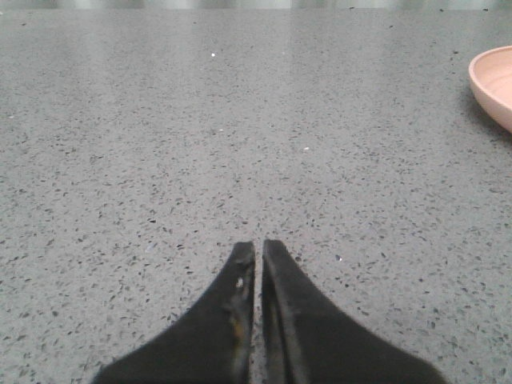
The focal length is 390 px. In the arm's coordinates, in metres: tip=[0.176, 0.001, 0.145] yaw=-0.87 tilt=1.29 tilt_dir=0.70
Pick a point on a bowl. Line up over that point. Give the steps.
Bowl: at (491, 67)
Where the gripper would land: (249, 358)
Error right in the image ≈ 0.195 m
Error up in the image ≈ 0.241 m
Image right, in the arm's axes = (cos(yaw), sin(yaw)) = (cos(-0.87), sin(-0.87)) = (0.645, -0.764)
Image up, in the arm's axes = (-sin(yaw), cos(yaw)) = (0.764, 0.645)
Move = error right × image right + error up × image up = 0.195 × (0.645, -0.764) + 0.241 × (0.764, 0.645) = (0.310, 0.006) m
New position = tip + move = (0.176, 0.001) + (0.310, 0.006) = (0.486, 0.007) m
Length of the move = √(0.310² + 0.006²) = 0.310 m
Lined up already (within 0.02 m)? 0.310 ≥ 0.02, so no
